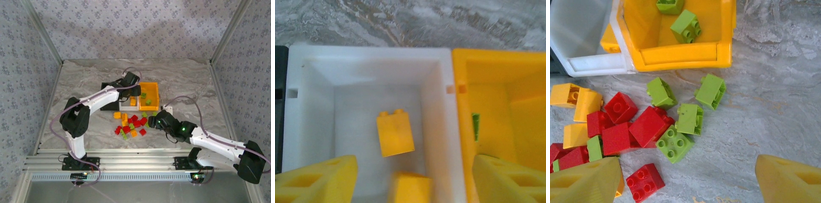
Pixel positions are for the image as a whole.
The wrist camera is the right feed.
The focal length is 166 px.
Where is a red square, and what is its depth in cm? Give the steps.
Location: (644, 181)
Endpoints: (631, 191), (658, 173)
Apparent size = √((658 - 631)² + (191 - 173)²) = 32 px
Actual size ≈ 3.6 cm
Depth = focal length × actual size / apparent size = 166 × 3.6 / 32 = 18.7 cm
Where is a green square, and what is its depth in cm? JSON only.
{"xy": [673, 144], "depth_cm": 18.6}
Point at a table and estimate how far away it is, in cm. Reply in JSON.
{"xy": [770, 106], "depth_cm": 18.3}
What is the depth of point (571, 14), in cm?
24.4
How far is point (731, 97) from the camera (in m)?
0.199
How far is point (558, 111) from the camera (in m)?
0.285
